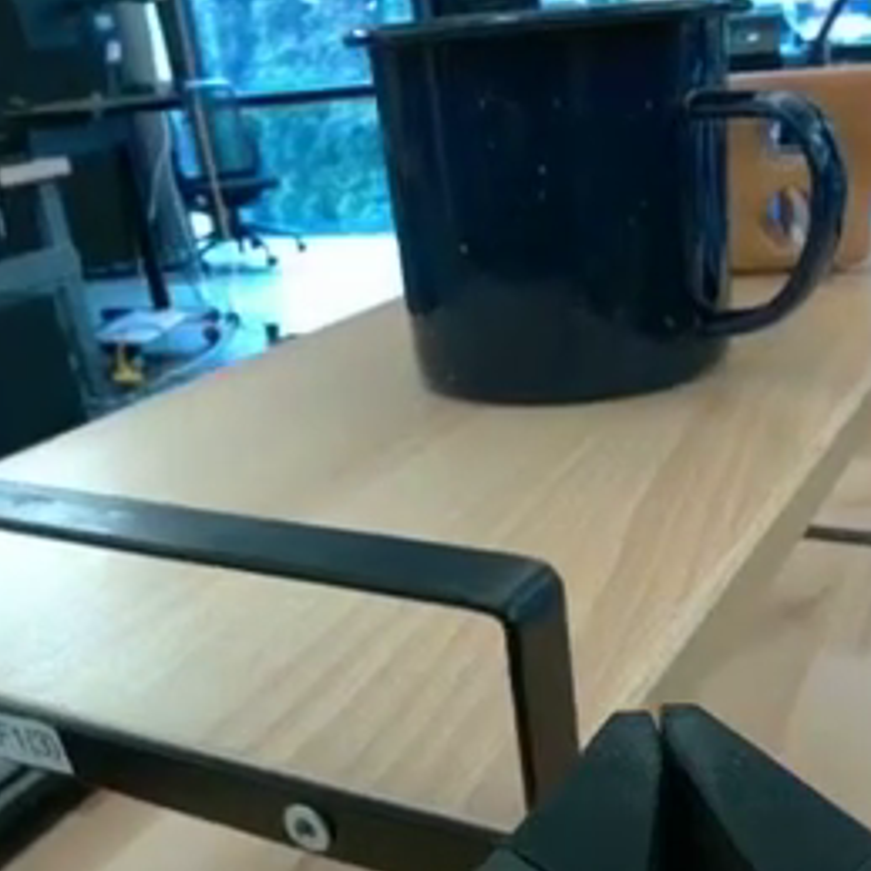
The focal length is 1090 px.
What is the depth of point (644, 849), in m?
0.074
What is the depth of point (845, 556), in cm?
51.0
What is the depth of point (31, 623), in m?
0.188
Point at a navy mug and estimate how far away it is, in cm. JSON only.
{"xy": [590, 203], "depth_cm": 25.2}
